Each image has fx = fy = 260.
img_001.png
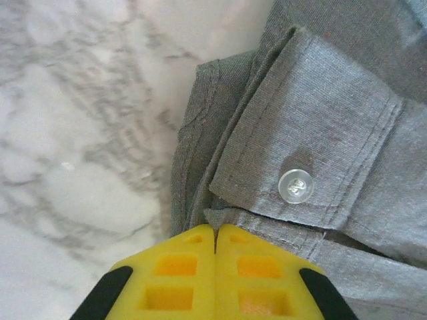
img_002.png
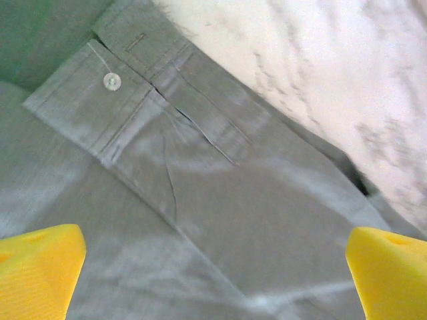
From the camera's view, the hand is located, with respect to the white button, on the right.
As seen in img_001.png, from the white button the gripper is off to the left.
